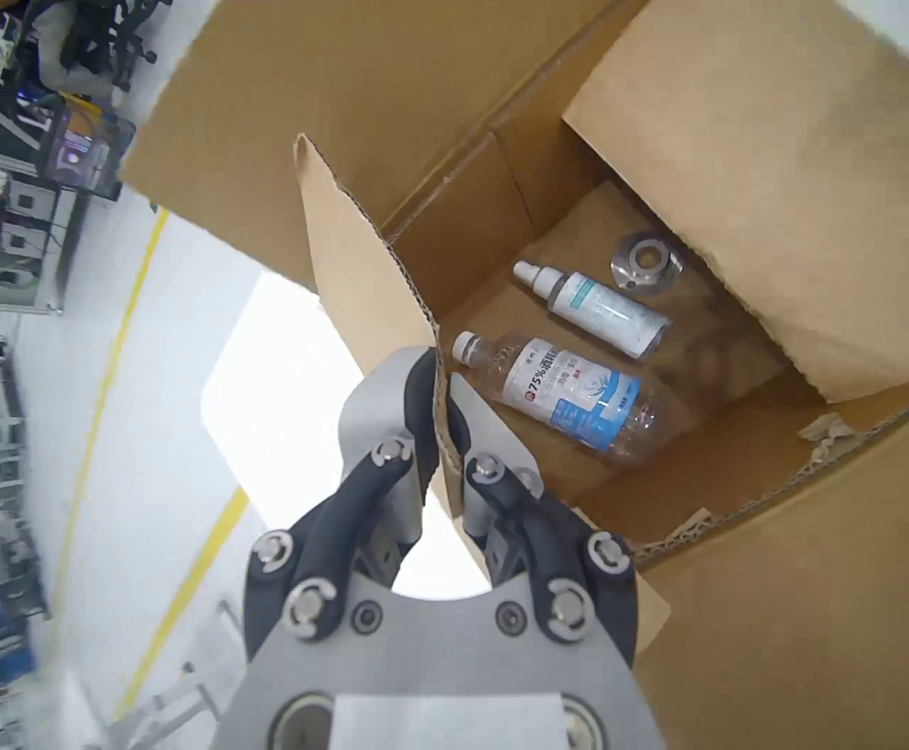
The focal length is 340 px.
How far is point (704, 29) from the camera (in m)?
0.142
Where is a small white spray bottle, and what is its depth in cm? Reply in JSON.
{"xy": [602, 308], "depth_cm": 26.1}
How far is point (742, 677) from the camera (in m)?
0.114
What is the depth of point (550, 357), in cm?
27.4
